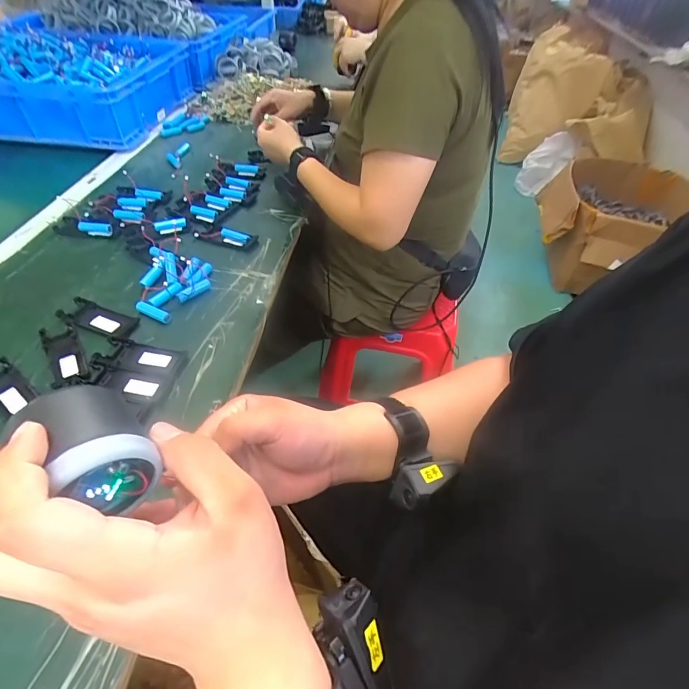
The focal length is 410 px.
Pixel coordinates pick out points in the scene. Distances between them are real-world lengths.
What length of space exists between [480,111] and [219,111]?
0.687 meters

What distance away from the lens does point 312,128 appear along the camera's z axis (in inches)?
35.27

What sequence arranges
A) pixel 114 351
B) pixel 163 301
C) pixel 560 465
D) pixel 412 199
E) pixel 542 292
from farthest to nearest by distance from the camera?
pixel 542 292, pixel 412 199, pixel 163 301, pixel 114 351, pixel 560 465

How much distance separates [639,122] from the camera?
1930 mm

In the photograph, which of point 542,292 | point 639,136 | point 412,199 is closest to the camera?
point 412,199

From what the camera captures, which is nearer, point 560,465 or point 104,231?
point 560,465

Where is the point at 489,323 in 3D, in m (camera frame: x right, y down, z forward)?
(0.608, -0.088, 1.704)

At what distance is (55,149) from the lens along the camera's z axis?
0.886 metres

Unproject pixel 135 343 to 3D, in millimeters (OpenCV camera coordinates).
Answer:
(-255, -1, 497)

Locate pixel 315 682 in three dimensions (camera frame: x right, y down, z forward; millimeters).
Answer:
(-14, 168, 202)

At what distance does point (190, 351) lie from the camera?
1.651 ft

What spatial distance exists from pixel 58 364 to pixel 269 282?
0.925 feet

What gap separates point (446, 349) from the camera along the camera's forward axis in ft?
3.176

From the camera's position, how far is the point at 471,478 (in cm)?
32.8

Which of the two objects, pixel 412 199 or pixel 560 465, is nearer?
pixel 560 465

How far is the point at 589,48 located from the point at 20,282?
271.5cm

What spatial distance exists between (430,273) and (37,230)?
68.8 cm

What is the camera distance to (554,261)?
5.686ft

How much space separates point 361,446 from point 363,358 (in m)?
0.959

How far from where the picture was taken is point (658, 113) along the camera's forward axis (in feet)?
5.943

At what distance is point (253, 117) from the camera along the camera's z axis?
2.781 ft

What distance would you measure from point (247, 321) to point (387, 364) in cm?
82.4

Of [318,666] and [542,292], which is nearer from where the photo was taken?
[318,666]
